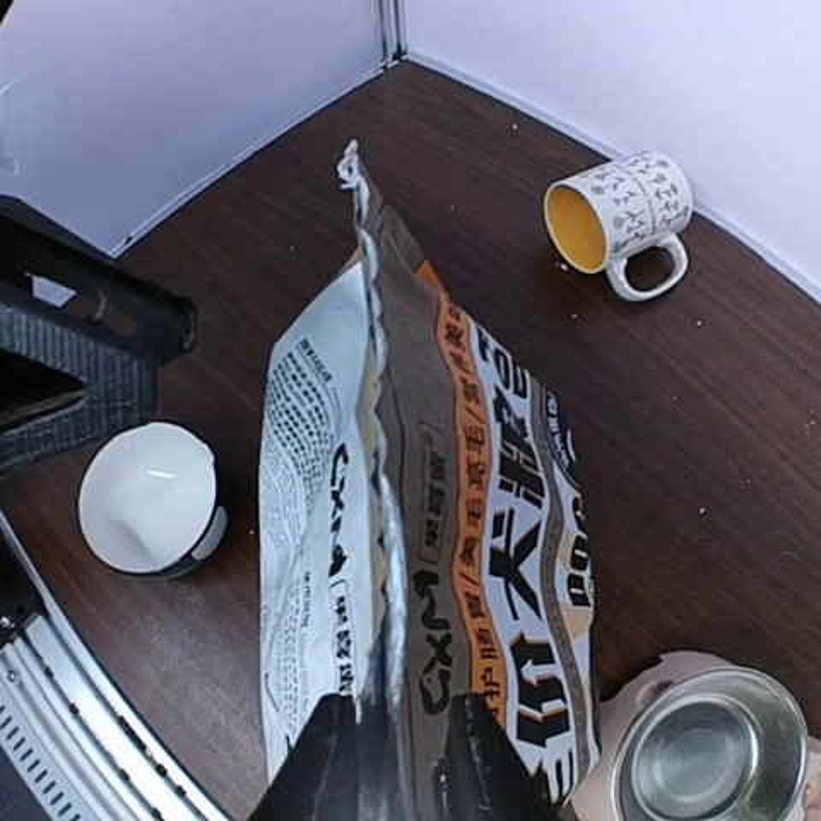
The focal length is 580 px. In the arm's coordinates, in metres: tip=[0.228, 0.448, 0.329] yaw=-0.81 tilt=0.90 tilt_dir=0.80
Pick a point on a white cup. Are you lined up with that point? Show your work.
White cup: pixel (153, 517)
Going straight down, the gripper lands at: (424, 695)
Offset right in the picture ≈ -0.204 m
Offset up in the picture ≈ 0.127 m
Picture right, in the arm's axes = (cos(yaw), sin(yaw)) = (cos(-0.81), sin(-0.81)) = (0.689, -0.724)
Picture up, in the arm's axes = (-sin(yaw), cos(yaw)) = (0.724, 0.689)
Move = offset right × picture right + offset up × picture up = -0.204 × (0.689, -0.724) + 0.127 × (0.724, 0.689) = (-0.049, 0.235) m
Goal = tip + move = (0.228, 0.448) + (-0.049, 0.235) = (0.179, 0.683) m
Length of the move = √((-0.049)² + 0.235²) = 0.240 m
Lined up (within 0.02 m)? 0.240 ≥ 0.02, so no
